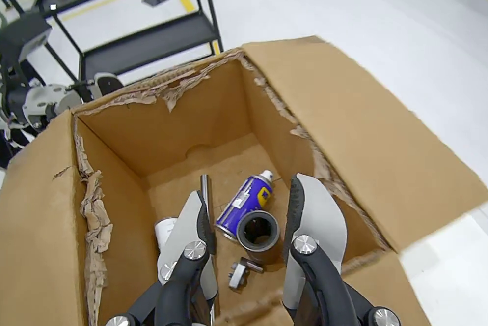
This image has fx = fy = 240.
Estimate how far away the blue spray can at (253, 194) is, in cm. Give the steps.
True size ≈ 11.4 cm
Opposite edges: (224, 235), (270, 171)
Size in pixels = √((270 - 224)² + (235 - 171)²) = 79 px
Distance = focal length · true size / size in pixels = 240 · 11.4 / 79 = 34.6 cm
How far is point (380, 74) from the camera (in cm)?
145.3
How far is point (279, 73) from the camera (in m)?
0.272
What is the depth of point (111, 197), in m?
0.271
